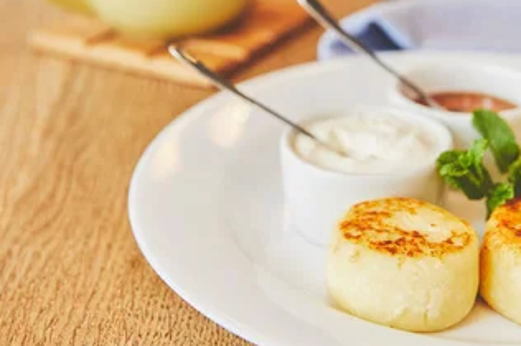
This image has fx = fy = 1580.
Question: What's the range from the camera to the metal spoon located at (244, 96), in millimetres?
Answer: ~662 millimetres

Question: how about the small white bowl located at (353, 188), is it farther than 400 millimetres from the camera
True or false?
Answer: true

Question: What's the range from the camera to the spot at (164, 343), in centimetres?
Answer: ~58.1 centimetres

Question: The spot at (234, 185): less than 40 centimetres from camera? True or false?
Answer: false

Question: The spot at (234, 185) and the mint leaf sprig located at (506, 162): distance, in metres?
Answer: ~0.115 metres

